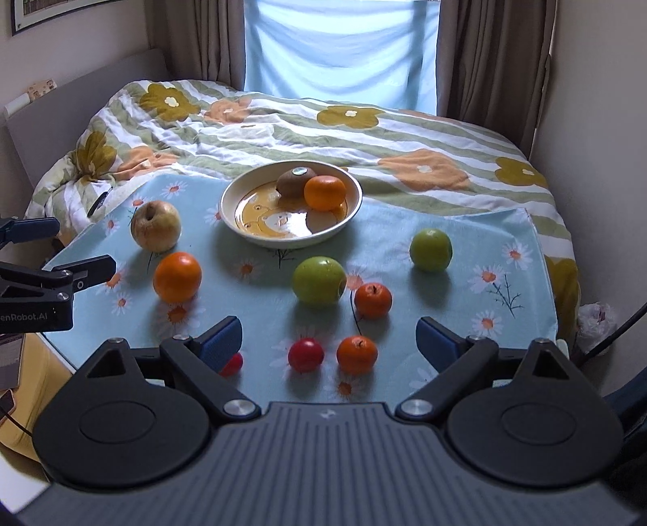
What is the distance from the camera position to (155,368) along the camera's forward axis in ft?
0.259

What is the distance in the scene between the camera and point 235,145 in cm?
102.8

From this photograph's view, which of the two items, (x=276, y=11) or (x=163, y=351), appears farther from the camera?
(x=276, y=11)

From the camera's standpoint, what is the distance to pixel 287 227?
1.325 feet

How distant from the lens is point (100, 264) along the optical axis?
0.161 metres

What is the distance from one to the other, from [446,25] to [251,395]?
1.538 metres

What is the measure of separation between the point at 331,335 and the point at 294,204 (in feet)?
0.715

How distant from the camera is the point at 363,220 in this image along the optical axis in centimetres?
42.5

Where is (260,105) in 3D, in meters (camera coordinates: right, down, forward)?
(-0.300, -0.650, 1.231)

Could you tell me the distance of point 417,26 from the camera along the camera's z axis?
1188 millimetres

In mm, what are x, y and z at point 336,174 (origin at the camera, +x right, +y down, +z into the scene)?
(15, -118, 461)

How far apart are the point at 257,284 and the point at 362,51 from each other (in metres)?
1.527

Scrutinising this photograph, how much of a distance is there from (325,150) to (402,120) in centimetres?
40.1

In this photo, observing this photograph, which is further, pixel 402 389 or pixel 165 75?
pixel 165 75

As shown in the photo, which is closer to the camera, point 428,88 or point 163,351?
point 163,351

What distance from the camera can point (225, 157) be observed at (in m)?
0.969

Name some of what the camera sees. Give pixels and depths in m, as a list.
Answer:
- small orange tangerine (356, 354): 0.252 m
- daisy-print blue cloth (465, 300): 0.322 m
- brown kiwi (294, 181): 0.432 m
- small red fruit (306, 354): 0.255 m

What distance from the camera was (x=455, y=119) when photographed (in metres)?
1.381
